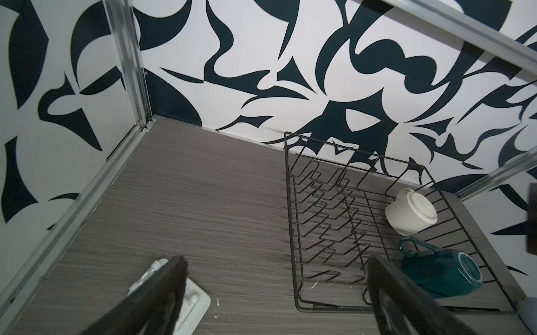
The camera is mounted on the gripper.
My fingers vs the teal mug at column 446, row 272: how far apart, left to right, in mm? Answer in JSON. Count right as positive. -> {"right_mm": 324}
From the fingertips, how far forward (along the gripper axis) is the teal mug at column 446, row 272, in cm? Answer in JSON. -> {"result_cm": 16.0}
